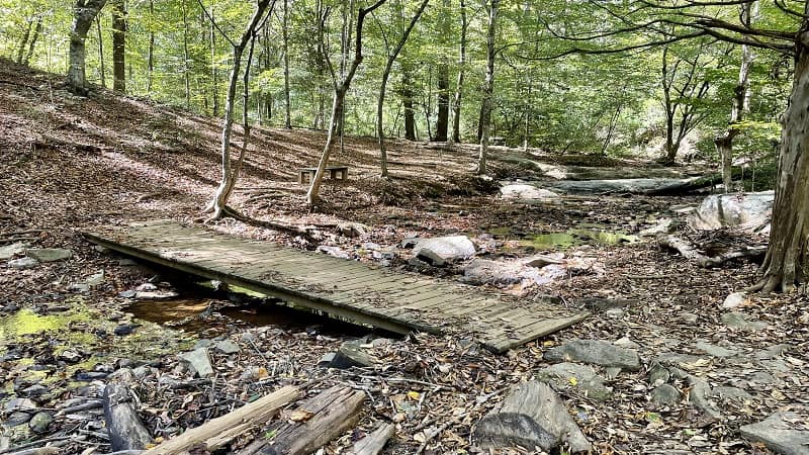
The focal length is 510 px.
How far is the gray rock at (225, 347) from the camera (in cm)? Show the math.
Edges: (214, 346), (239, 347)
Physical span ≈ 23.7 cm
Apparent span = √((239 − 214)² + (347 − 346)²) = 25 px
Distance from the camera = focal length × physical span / apparent span = 510 × 23.7 / 25 = 483.5 cm
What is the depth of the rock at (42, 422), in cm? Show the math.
Edges: (29, 422), (52, 422)
Physical span ≈ 15.7 cm
Apparent span = 52 − 29 = 23 px
Distance from the camera = focal length × physical span / apparent span = 510 × 15.7 / 23 = 348.1 cm
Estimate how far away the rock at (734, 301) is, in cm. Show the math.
Edges: (721, 305), (747, 299)
Physical span ≈ 27.3 cm
Apparent span = √((747 − 721)² + (305 − 299)²) = 27 px
Distance from the camera = focal length × physical span / apparent span = 510 × 27.3 / 27 = 515.7 cm
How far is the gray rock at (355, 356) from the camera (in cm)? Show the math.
Edges: (329, 364), (375, 361)
Physical span ≈ 35.3 cm
Apparent span = √((375 − 329)² + (364 − 361)²) = 46 px
Distance from the camera = focal length × physical span / apparent span = 510 × 35.3 / 46 = 391.4 cm
